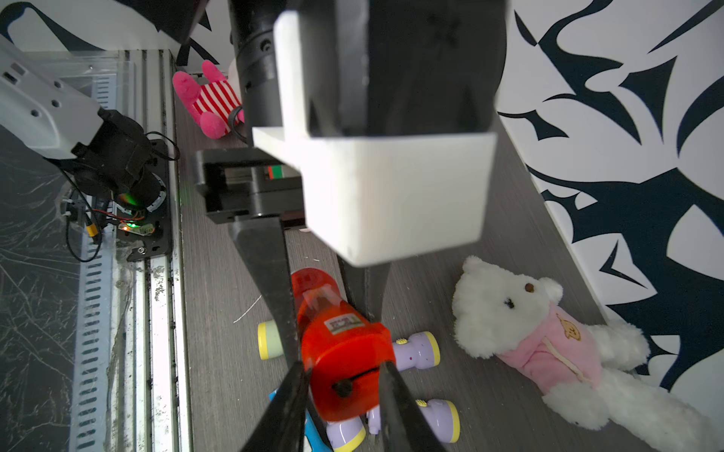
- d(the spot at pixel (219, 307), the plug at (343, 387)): 346 mm
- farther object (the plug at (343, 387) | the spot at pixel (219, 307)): the spot at pixel (219, 307)
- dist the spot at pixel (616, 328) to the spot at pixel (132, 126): 759 mm
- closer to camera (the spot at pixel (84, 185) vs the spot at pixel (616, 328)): the spot at pixel (84, 185)
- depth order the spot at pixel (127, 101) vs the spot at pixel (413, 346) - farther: the spot at pixel (127, 101)
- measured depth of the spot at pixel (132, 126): 324 mm
